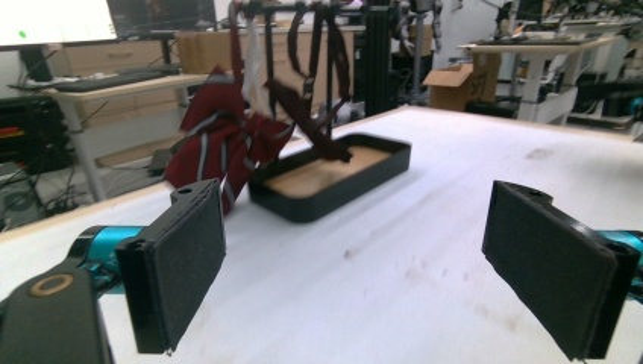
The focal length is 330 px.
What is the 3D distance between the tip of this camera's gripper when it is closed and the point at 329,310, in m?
0.126

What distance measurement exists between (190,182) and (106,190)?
204.8 cm

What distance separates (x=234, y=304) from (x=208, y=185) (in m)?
0.153

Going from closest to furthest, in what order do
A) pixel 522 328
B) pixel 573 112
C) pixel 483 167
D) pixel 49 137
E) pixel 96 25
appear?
1. pixel 522 328
2. pixel 483 167
3. pixel 96 25
4. pixel 49 137
5. pixel 573 112

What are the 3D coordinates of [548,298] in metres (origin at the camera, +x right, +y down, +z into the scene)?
(0.051, 0.026, 0.073)

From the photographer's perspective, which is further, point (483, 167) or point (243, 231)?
point (483, 167)

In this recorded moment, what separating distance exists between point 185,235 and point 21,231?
38.3 centimetres

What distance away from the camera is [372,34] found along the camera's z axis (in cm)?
234.1

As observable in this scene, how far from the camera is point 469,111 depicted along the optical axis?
7.163 feet

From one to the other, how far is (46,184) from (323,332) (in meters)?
2.475

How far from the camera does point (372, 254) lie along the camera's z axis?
0.862ft

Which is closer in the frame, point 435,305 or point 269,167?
point 435,305

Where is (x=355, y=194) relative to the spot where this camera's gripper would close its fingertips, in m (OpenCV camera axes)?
(0.026, 0.008, 0.234)

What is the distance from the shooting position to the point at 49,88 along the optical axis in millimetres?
1215

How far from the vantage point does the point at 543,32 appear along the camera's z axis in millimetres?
2123

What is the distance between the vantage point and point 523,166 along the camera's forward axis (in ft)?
1.365

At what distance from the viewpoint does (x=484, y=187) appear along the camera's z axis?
366 mm

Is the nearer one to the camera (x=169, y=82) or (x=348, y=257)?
(x=348, y=257)

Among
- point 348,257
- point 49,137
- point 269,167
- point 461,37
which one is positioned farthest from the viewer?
point 461,37

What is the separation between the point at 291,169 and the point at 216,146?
14.0 cm

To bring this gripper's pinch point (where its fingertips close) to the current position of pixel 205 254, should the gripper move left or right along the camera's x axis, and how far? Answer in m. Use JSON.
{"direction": "left", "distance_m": 0.040}

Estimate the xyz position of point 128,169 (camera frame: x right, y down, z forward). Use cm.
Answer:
(-132.1, -8.0, 224.7)

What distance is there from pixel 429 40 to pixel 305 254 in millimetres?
4104

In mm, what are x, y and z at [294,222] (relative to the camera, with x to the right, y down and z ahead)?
(-23, 39, 306)

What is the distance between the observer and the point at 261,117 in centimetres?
30.4

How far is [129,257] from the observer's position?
62mm

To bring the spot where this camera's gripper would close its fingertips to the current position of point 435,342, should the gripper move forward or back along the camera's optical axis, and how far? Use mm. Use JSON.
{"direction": "forward", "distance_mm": 74}
